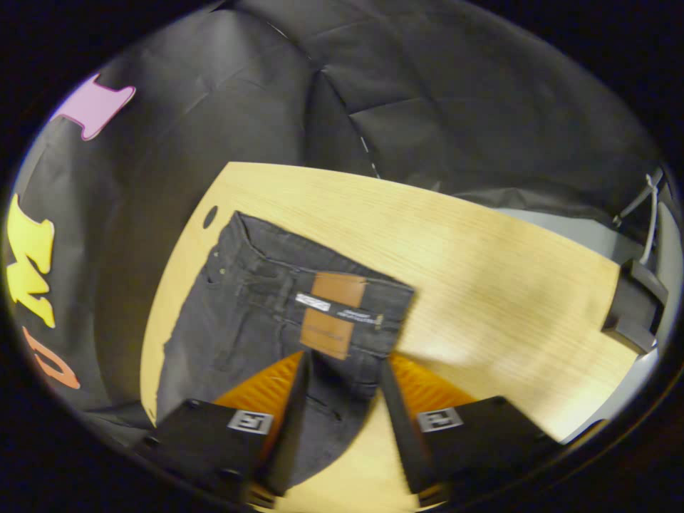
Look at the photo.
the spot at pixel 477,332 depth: 11.2 centimetres
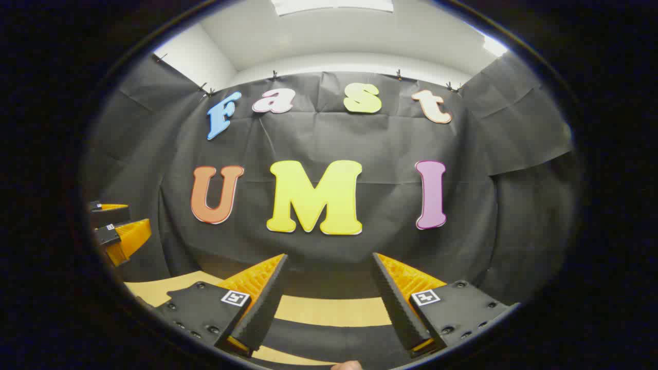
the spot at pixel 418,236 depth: 63.8 centimetres
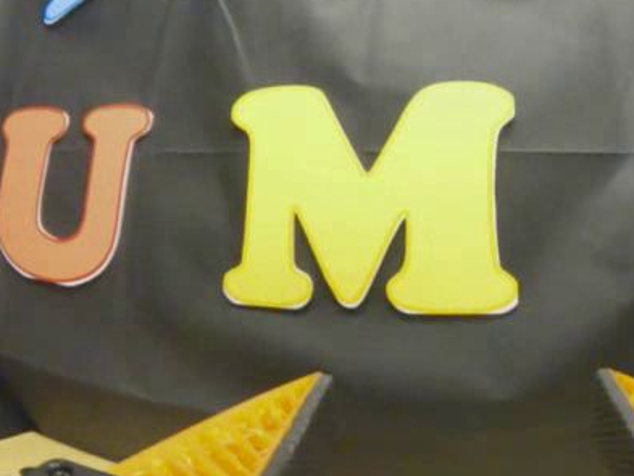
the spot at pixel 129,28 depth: 84.4 centimetres
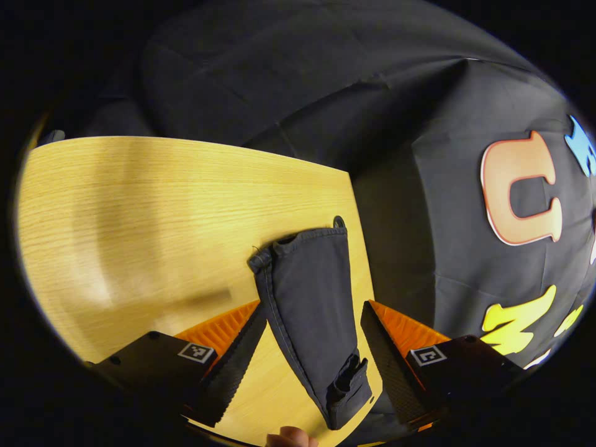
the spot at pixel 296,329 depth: 23.8 centimetres
